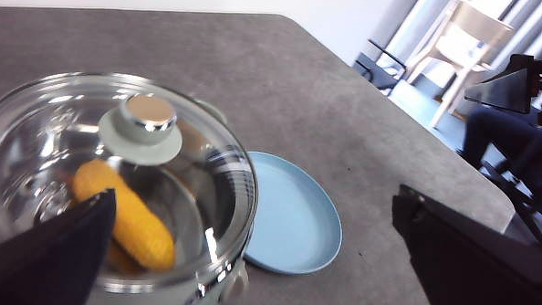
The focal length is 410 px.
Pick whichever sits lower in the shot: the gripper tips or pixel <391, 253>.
Pixel <391, 253>.
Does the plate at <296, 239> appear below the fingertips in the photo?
Yes.
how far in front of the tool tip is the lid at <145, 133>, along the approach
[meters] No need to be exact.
Roughly 0.19 meters.
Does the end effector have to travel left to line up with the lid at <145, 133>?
Yes.
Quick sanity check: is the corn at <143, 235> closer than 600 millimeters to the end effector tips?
Yes.
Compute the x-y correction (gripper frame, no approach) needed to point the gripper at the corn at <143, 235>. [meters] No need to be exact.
0.10 meters to the left, then 0.16 meters down.
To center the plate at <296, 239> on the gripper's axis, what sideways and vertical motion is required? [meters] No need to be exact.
0.05 meters to the right, then 0.27 meters down.
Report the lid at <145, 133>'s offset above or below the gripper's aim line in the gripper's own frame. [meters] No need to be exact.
0.06 meters down.
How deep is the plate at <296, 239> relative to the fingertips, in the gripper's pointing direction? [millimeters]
Roughly 342 millimeters.
